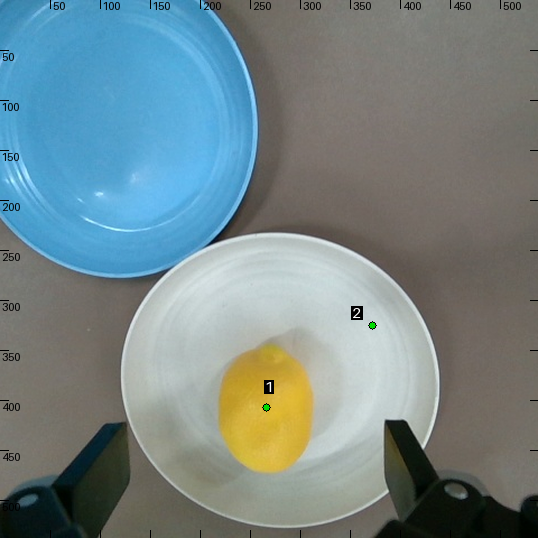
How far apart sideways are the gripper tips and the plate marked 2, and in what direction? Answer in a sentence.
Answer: The lateral shift required before the jaws line up with the plate marked 2 is 7.2 centimeters to the right.
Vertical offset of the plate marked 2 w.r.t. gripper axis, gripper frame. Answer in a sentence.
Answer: According to the wrist camera, the plate marked 2 sits relative to the claw's center line at 0.6 centimeters up.
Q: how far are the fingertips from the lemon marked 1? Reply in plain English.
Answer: Straight-line range from the fingertips to the lemon marked 1: 10.2 centimeters.
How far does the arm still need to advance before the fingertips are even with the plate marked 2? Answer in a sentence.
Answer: Projected onto the approach axis, the distance from the fingertips to the plate marked 2 comes to 13.5 centimeters.
